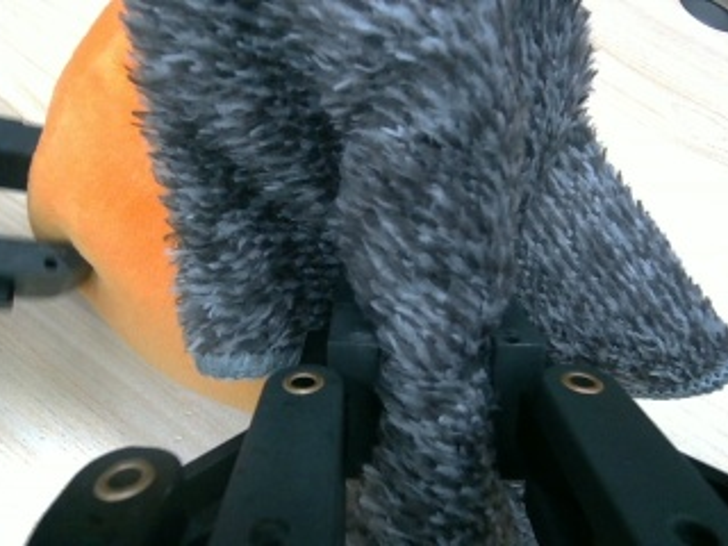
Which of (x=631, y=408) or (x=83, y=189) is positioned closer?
(x=631, y=408)

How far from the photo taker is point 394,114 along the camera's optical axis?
0.223ft

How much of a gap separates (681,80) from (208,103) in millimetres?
247

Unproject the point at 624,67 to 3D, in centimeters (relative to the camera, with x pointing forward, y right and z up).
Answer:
(23.5, 12.6, 9.9)

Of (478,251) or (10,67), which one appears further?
(10,67)

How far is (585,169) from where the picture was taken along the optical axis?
89 mm

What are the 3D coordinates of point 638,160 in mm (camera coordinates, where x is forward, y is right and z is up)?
(215, 121, 50)

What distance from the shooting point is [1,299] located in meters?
0.113

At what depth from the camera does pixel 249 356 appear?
9.3cm

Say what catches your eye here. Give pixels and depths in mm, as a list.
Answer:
- grey cloth [403,171]: 70 mm
- orange plush [105,205]: 120 mm

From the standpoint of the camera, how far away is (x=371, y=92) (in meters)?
0.068

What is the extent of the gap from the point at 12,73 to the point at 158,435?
0.171m

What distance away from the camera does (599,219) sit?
0.090 meters

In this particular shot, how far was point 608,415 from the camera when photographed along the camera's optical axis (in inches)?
2.54

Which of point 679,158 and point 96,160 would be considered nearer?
point 96,160

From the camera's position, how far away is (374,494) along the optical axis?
0.263 ft

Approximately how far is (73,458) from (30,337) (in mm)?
46

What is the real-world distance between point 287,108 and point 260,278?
3.1 cm
